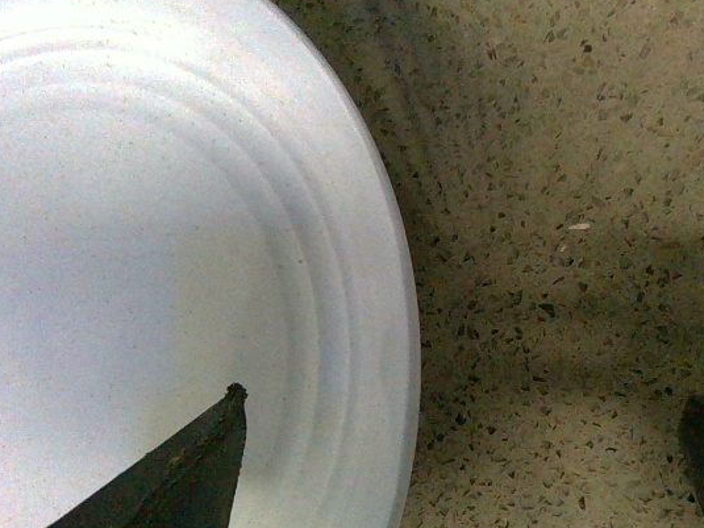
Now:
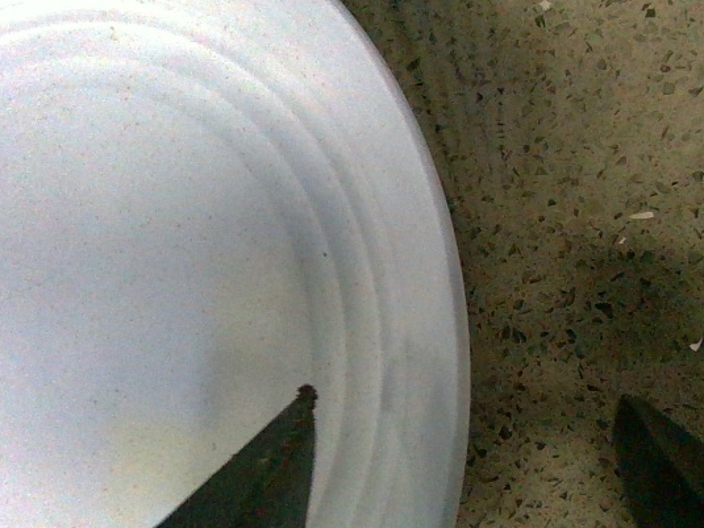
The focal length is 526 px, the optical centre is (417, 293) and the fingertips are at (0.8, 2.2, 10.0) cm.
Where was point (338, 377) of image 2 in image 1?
[312, 370]
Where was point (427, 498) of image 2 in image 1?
[388, 474]
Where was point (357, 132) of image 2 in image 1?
[328, 153]
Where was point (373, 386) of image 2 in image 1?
[341, 378]
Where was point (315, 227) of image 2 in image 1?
[291, 237]
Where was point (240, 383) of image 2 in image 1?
[224, 377]
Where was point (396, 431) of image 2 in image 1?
[361, 416]
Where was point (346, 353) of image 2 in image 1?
[319, 349]
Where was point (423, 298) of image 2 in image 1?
[383, 299]
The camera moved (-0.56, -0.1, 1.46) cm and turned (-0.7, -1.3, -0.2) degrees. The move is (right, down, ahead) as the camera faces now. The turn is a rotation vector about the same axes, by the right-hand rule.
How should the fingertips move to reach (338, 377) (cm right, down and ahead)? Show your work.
Same point in image 1: (312, 370)
Lens distortion: small
With the camera's turn undone = (312, 370) rotated by (0.7, 1.3, 0.2) degrees = (324, 363)
Shift in x = 324 - 338 = -14 px
Pixels from centre = 324 - 417 = -93 px
Depth = (focal length * move right - pixels from centre * move ahead) / shift = (526 * (-0.56) - (-93) * 1.46) / (-14) = (-294.56 - (-135.78)) / (-14) = -158.78 / (-14) = 11.3 cm
Right of the camera = (x - centre x) * depth / focal length = (338 - 417) * 11.3 / 526 = -1.7 cm
Down from the camera = (y - centre y) * depth / focal length = (377 - 293) * 11.3 / 526 = 1.8 cm
Offset = (right, down, depth) - fingertips = (-1.7, 1.8, 11.3) - (0.8, 2.2, 10.0) = (-2.5, -0.4, 1.3) cm
Between the fingers? maybe
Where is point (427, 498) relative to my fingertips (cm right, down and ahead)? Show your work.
Same point in image 1: (388, 474)
Lens distortion: small
With the camera's turn undone = (388, 474) rotated by (0.7, 1.3, 0.2) degrees = (399, 467)
Shift in y = 467 - 498 = -31 px
Pixels from centre = 467 - 293 = 174 px
Depth = (focal length * move down - pixels from centre * move ahead) / shift = (526 * (-0.1) - 174 * 1.46) / (-31) = (-52.6 - 254.04) / (-31) = -306.64 / (-31) = 9.9 cm
Right of the camera = (x - centre x) * depth / focal length = (427 - 417) * 9.9 / 526 = 0.2 cm
Down from the camera = (y - centre y) * depth / focal length = (498 - 293) * 9.9 / 526 = 3.9 cm
Offset = (right, down, depth) - fingertips = (0.2, 3.9, 9.9) - (0.8, 2.2, 10.0) = (-0.6, 1.7, -0.1) cm
Between the fingers? maybe
